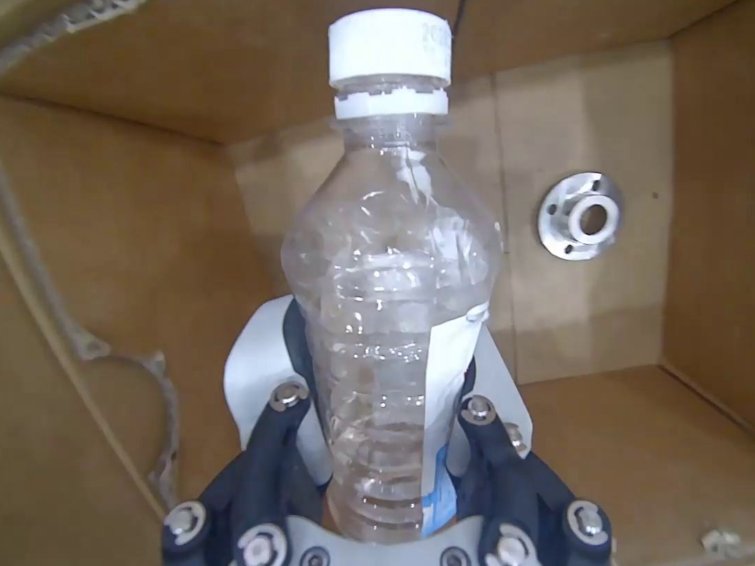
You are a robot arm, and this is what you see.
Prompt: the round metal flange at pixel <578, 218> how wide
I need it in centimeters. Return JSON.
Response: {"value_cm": 5.2}

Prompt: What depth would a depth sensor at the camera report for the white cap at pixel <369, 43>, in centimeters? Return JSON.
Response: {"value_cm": 7.3}

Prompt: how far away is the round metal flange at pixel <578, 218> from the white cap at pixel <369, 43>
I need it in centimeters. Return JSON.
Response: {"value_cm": 18.5}

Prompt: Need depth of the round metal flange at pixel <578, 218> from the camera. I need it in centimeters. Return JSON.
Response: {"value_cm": 20.9}

